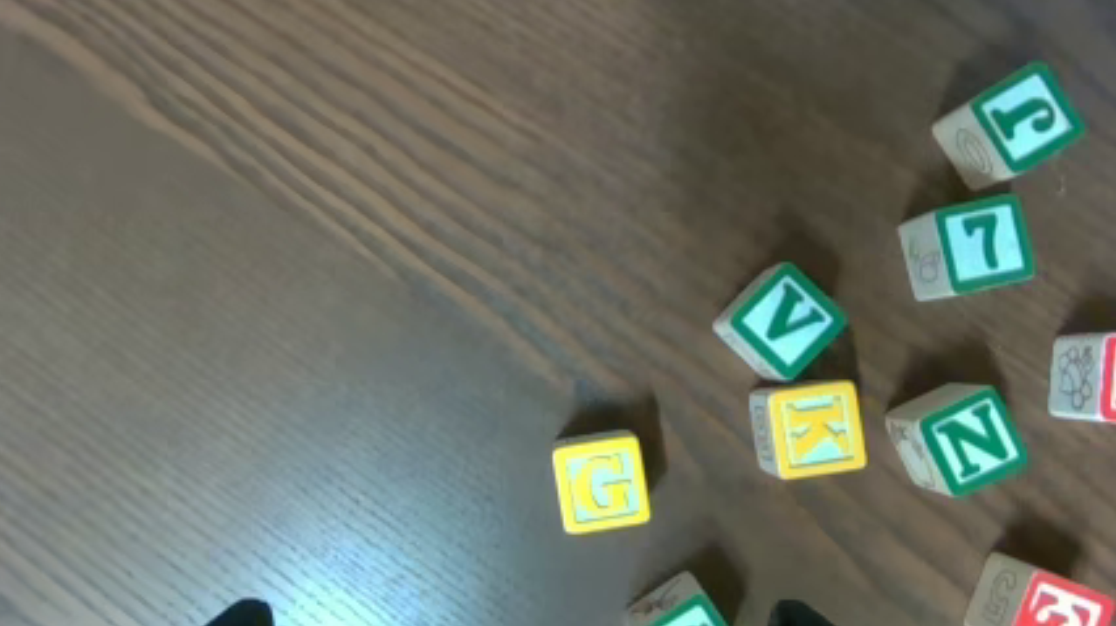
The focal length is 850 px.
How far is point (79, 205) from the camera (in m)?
0.34
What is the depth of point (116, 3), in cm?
33.6
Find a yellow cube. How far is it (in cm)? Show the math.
Pixel: (598, 462)
Endpoints: (593, 435), (608, 528)
Size in the image = sqrt((608 - 593)^2 + (528 - 435)^2) = 94 px
True size ≈ 3.2 cm
Distance = focal length * true size / size in the image = 850 * 3.2 / 94 = 28.9 cm
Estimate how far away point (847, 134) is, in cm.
32.2
